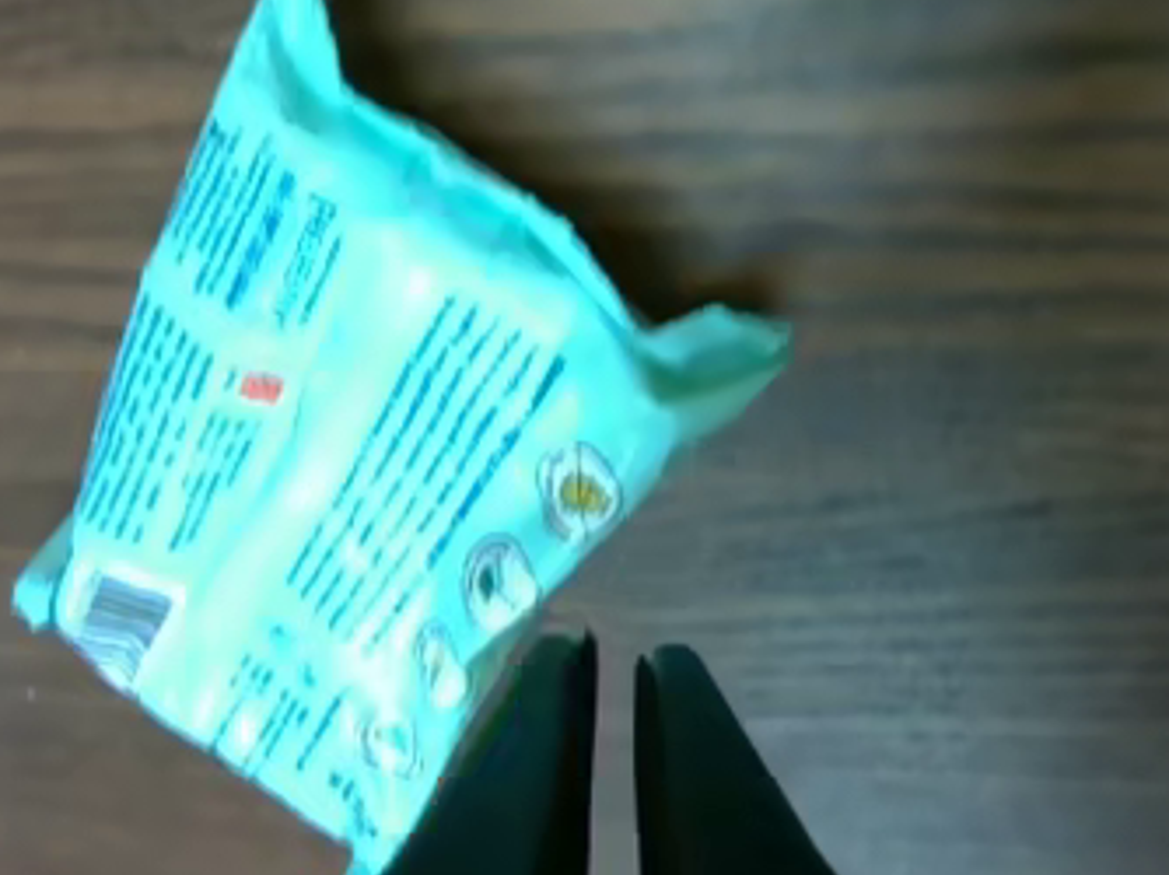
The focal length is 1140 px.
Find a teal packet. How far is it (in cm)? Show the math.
Position in the image: (397, 414)
Opposite edges: (144, 270), (547, 590)
Apparent span = √((547 - 144)² + (590 - 270)²) = 515 px
Physical span ≈ 6.9 cm
Distance from the camera = focal length · physical span / apparent span = 1140 · 6.9 / 515 = 15.3 cm
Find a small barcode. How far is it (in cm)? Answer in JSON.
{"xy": [124, 617], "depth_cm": 17.1}
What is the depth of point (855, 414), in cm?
15.4
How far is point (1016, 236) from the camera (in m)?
0.141
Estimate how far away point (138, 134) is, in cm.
17.2
